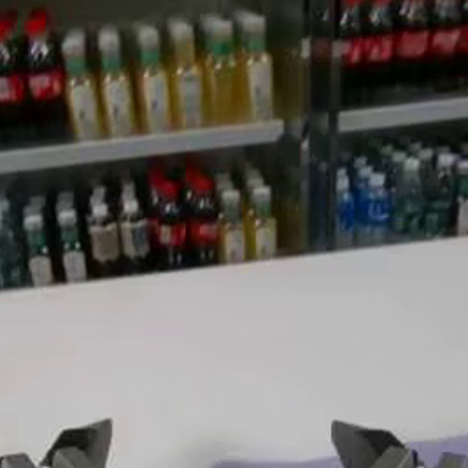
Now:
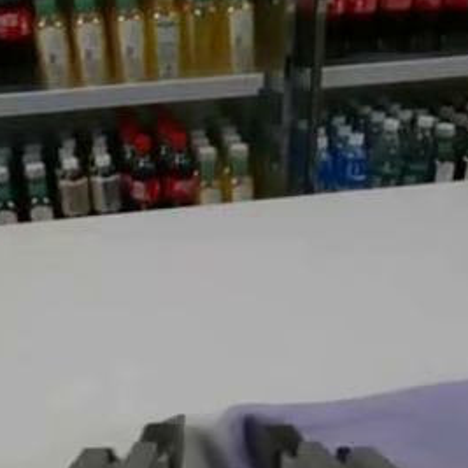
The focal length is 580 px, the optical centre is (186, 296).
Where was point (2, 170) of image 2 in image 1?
[37, 219]
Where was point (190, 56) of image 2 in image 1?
[212, 107]
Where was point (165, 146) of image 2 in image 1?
[191, 191]
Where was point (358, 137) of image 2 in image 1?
[379, 177]
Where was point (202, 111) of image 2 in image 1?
[226, 157]
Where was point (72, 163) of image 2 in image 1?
[102, 210]
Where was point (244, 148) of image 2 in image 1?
[267, 191]
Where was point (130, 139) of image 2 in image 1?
[157, 185]
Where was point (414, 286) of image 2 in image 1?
[392, 346]
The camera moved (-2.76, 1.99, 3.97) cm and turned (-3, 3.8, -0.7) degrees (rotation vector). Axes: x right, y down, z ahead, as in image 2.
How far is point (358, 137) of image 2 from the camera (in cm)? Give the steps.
In image 1: (379, 177)
Lens distortion: small
Without the rotation = (379, 177) rotated by (3, -3.8, 0.7) degrees = (341, 150)
Shift in x = 341 - 358 = -17 px
Pixels from centre = 341 - 186 = 155 px
Depth = (focal length · move right - pixels from centre · move ahead) / shift = (580 · (-2.76) - 155 · 3.97) / (-17) = (-1600.8 - 615.35) / (-17) = -2216.15 / (-17) = 130.4 cm
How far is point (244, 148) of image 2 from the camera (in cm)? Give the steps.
In image 1: (267, 191)
Lens distortion: small
Without the rotation = (267, 191) rotated by (3, -3.8, 0.7) degrees = (230, 161)
Shift in x = 230 - 244 = -14 px
Pixels from centre = 230 - 186 = 44 px
Depth = (focal length · move right - pixels from centre · move ahead) / shift = (580 · (-2.76) - 44 · 3.97) / (-14) = (-1600.8 - 174.68) / (-14) = -1775.48 / (-14) = 126.8 cm
